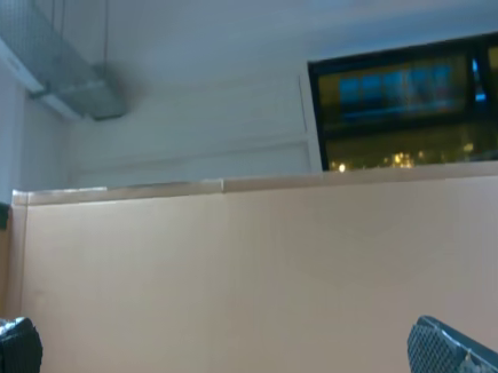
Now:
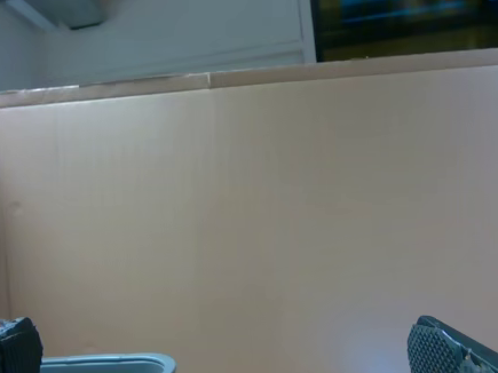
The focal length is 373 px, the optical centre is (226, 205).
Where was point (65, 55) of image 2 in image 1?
[88, 143]
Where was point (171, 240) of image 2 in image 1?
[184, 333]
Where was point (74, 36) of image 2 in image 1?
[99, 126]
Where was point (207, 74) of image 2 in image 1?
[221, 181]
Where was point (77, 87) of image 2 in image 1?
[105, 189]
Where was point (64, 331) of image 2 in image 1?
out of view
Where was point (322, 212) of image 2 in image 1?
[328, 308]
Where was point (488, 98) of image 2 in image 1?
[476, 205]
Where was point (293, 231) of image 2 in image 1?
[301, 327]
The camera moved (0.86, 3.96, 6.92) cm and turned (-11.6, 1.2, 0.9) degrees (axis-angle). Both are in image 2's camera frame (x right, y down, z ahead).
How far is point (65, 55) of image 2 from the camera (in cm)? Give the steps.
Match in image 1: (88, 143)
Lens distortion: small
Without the rotation = (88, 143) rotated by (11.6, -1.2, -0.9) degrees = (69, 63)
Shift in y = 63 - 55 = 8 px, too small to triangulate
Estimated depth ≈ 287.6 cm
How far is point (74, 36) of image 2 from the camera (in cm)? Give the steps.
Match in image 1: (99, 126)
Lens distortion: small
Without the rotation = (99, 126) rotated by (11.6, -1.2, -0.9) degrees = (79, 44)
Shift in y = 44 - 36 = 8 px, too small to triangulate
Estimated depth ≈ 286.6 cm
